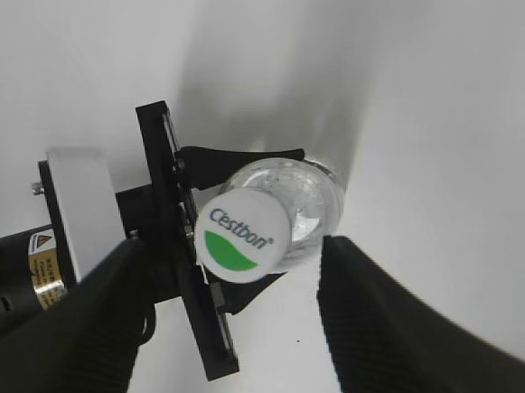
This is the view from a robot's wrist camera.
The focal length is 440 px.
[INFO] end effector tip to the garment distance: no garment visible
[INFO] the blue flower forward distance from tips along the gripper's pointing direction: can't see any blue flower
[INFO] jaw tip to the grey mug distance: no grey mug visible
